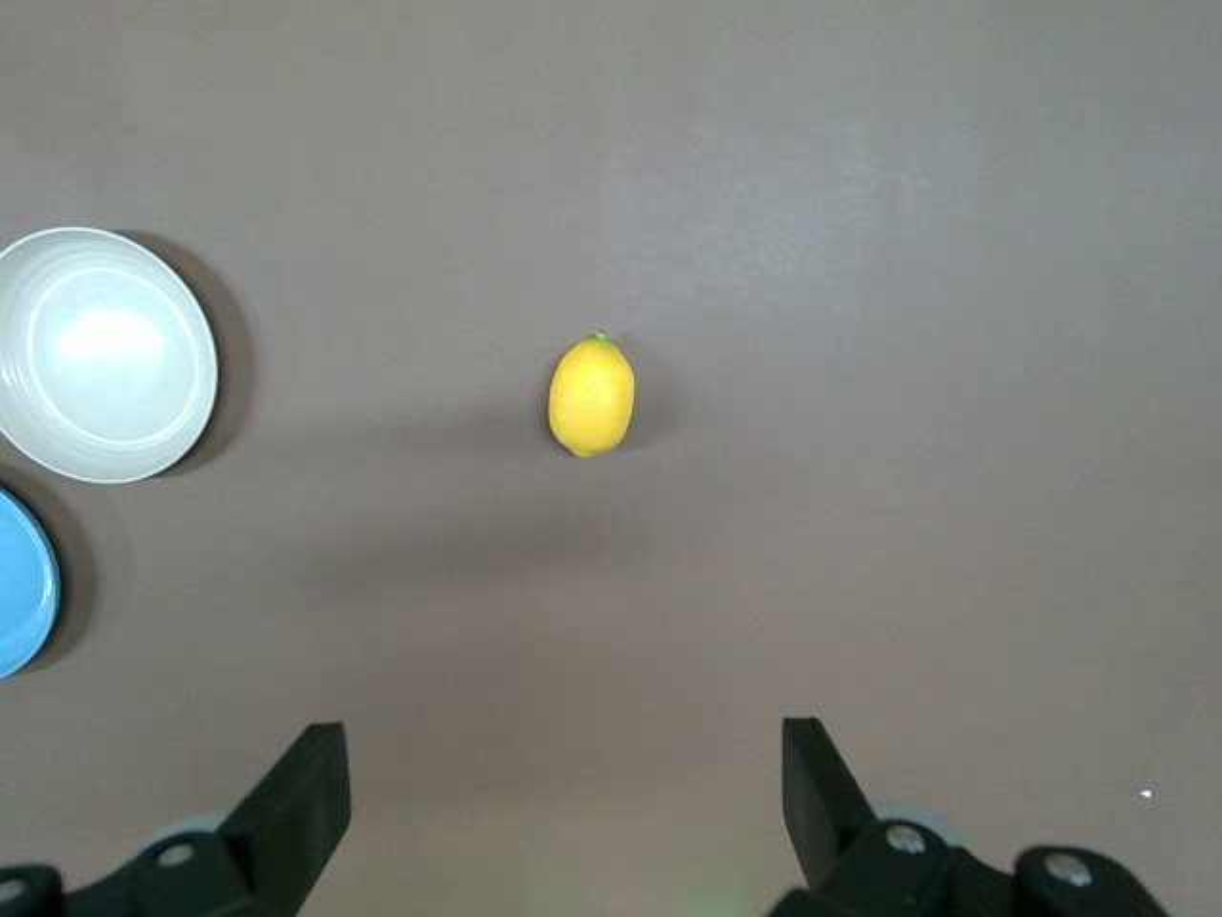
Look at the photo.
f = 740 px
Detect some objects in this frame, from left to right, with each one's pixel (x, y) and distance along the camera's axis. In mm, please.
- blue plate: [29, 574], 631 mm
- white plate: [109, 362], 590 mm
- yellow lemon: [590, 405], 522 mm

